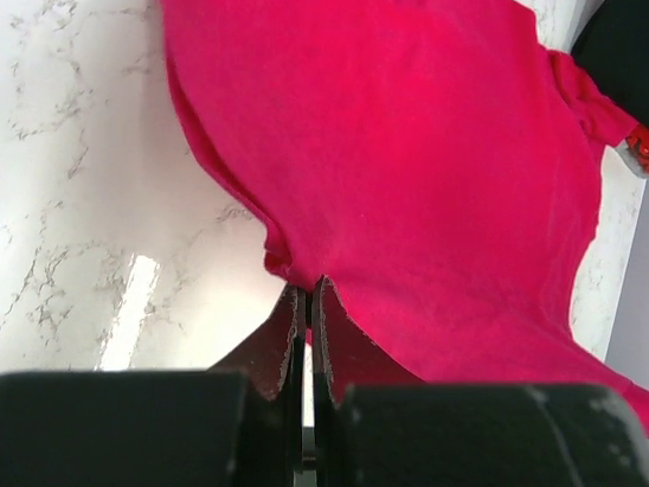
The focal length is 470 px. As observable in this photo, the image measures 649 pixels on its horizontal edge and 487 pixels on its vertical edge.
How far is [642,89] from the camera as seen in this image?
0.60 meters

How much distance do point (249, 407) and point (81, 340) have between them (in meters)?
0.28

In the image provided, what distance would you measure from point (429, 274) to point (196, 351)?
0.775ft

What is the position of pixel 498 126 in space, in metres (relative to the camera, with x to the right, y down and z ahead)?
(0.189, -0.128, 0.504)

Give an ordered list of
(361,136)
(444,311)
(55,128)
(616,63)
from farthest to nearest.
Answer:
1. (616,63)
2. (444,311)
3. (361,136)
4. (55,128)

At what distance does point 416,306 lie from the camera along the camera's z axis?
439 millimetres

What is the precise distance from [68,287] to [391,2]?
336 millimetres

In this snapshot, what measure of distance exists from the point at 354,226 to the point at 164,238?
158 millimetres

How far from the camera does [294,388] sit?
0.217ft

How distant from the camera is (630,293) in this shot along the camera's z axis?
823 mm

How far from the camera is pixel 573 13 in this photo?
0.58m

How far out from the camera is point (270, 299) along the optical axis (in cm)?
35.9

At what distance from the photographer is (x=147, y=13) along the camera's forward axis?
27.7 centimetres

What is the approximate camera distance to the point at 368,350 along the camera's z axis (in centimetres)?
8.8

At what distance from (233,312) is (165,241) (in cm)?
7.5

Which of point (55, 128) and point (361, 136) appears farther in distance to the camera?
point (361, 136)

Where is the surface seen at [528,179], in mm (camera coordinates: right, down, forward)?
(243, -76, 552)

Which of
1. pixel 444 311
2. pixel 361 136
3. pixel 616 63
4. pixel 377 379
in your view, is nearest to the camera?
pixel 377 379

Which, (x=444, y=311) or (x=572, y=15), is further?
(x=572, y=15)

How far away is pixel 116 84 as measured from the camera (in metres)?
0.27

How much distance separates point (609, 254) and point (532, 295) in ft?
0.85

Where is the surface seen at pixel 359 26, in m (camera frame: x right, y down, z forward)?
(0.028, -0.177, 0.373)

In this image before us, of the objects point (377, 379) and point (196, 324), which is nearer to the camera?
point (377, 379)
